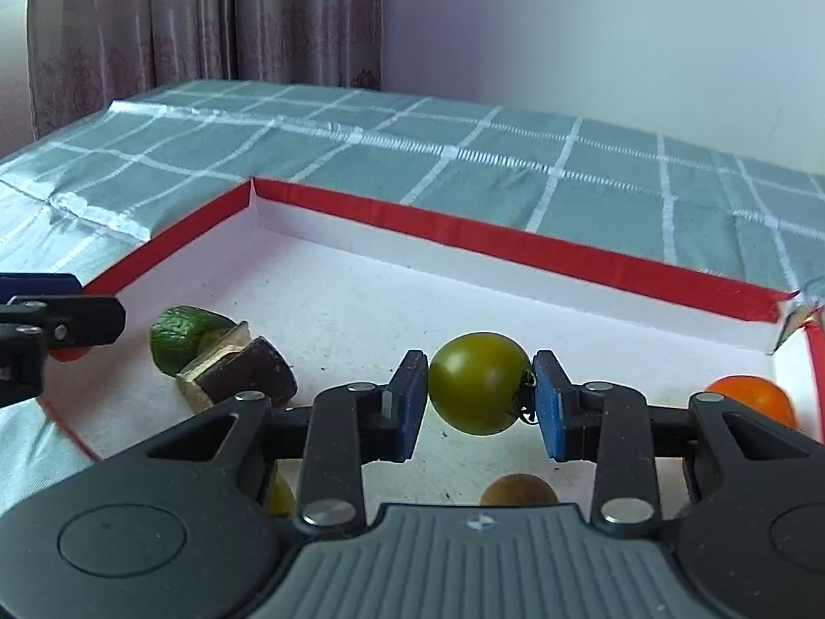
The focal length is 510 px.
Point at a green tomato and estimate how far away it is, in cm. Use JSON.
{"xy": [475, 375], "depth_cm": 13.2}
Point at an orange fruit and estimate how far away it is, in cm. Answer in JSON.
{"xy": [750, 390], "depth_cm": 16.3}
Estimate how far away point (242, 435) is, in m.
0.072
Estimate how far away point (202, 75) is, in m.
0.843
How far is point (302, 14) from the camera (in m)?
1.079
